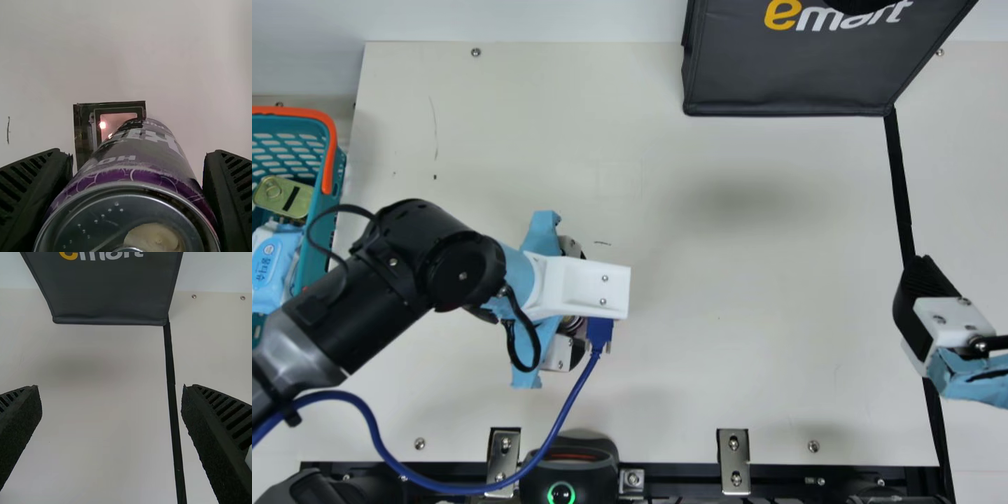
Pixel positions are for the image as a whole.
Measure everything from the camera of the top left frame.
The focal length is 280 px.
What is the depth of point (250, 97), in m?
0.225
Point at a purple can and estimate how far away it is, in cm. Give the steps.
Pixel: (128, 212)
Endpoints: (48, 209), (210, 209)
Size in the image = 210 - 48 = 162 px
Real size ≈ 5.0 cm
Distance from the camera = focal length * real size / size in the image = 280 * 5.0 / 162 = 8.6 cm
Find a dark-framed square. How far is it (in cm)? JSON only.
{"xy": [115, 119], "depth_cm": 22.7}
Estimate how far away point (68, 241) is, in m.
0.082
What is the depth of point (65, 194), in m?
0.086
